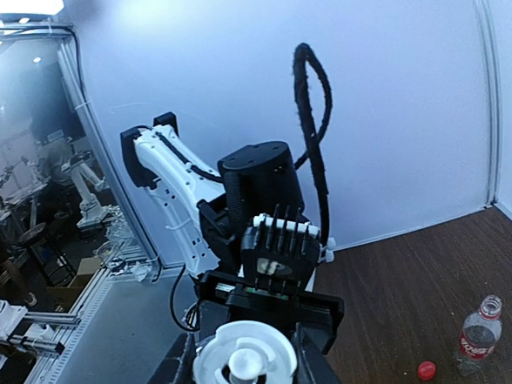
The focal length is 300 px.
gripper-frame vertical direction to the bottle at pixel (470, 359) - down
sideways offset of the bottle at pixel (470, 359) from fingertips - right 0.33 m
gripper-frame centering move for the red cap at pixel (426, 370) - right 0.29 m, then down 0.31 m
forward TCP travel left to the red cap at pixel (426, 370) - 0.13 m
